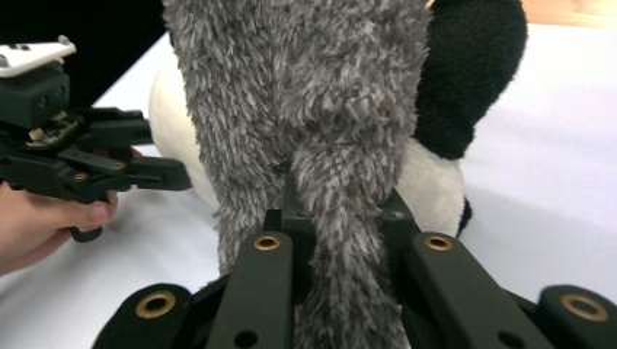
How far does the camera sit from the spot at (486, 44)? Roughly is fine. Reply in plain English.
The spot at (486, 44) sits 12 centimeters from the camera.

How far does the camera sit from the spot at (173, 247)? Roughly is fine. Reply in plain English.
The spot at (173, 247) sits 29 centimeters from the camera.

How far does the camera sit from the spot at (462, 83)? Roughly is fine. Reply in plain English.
The spot at (462, 83) sits 12 centimeters from the camera.

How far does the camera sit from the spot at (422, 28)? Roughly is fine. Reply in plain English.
The spot at (422, 28) sits 8 centimeters from the camera.

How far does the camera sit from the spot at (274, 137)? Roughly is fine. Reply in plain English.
The spot at (274, 137) sits 10 centimeters from the camera.

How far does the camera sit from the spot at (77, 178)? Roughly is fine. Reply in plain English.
The spot at (77, 178) sits 21 centimeters from the camera.

